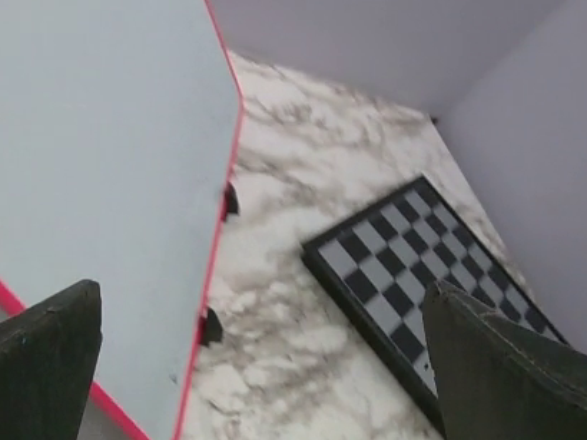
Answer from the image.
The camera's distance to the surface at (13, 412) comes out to 98 mm.
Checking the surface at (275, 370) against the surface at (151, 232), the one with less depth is the surface at (151, 232).
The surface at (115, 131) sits 345 mm from the camera.
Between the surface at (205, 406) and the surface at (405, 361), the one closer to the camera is the surface at (205, 406).
